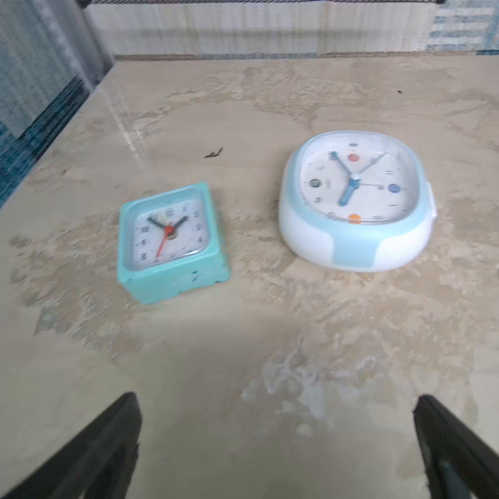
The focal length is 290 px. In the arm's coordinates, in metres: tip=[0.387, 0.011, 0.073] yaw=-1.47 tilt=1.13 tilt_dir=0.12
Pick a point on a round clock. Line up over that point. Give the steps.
Round clock: at (356, 199)
Where the gripper would land: (286, 431)
Error right in the image ≈ 0.045 m
Error up in the image ≈ 0.109 m
Image right, in the arm's axes = (cos(yaw), sin(yaw)) = (cos(-1.47), sin(-1.47)) = (0.101, -0.995)
Image up, in the arm's axes = (-sin(yaw), cos(yaw)) = (0.995, 0.101)
Move = error right · image right + error up · image up = 0.045 · (0.101, -0.995) + 0.109 · (0.995, 0.101) = (0.113, -0.034) m
Goal = tip + move = (0.387, 0.011) + (0.113, -0.034) = (0.500, -0.023) m
Distance to move = √(0.113² + (-0.034)²) = 0.118 m
Lined up before the move (within 0.02 m)? 0.118 ≥ 0.02, so no
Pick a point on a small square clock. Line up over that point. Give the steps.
Small square clock: at (168, 238)
Where the gripper would land: (286, 431)
Error right in the image ≈ -0.068 m
Error up in the image ≈ 0.090 m
Image right, in the arm's axes = (cos(yaw), sin(yaw)) = (cos(-1.47), sin(-1.47)) = (0.101, -0.995)
Image up, in the arm's axes = (-sin(yaw), cos(yaw)) = (0.995, 0.101)
Move = error right · image right + error up · image up = -0.068 · (0.101, -0.995) + 0.090 · (0.995, 0.101) = (0.083, 0.077) m
Goal = tip + move = (0.387, 0.011) + (0.083, 0.077) = (0.470, 0.088) m
Distance to move = √(0.083² + 0.077²) = 0.113 m
Lined up before the move (within 0.02 m)? 0.113 ≥ 0.02, so no
